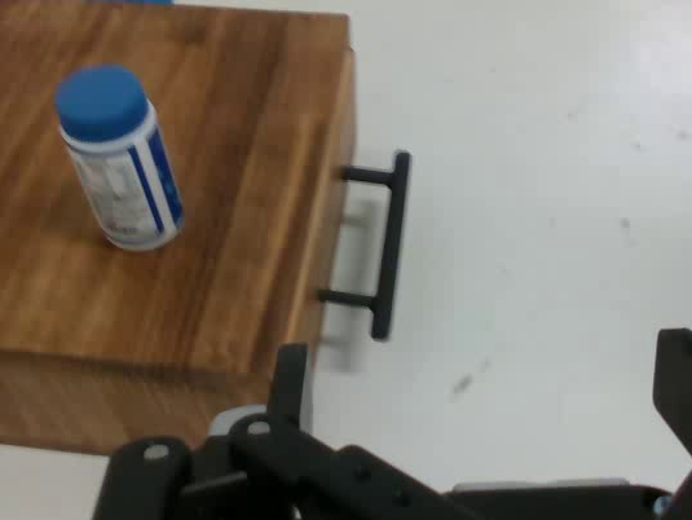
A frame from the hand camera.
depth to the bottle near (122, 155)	0.417 m
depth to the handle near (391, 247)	0.584 m
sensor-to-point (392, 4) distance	0.886 m
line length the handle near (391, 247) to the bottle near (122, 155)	0.230 m
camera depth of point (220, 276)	0.470 m
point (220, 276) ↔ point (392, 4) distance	0.527 m
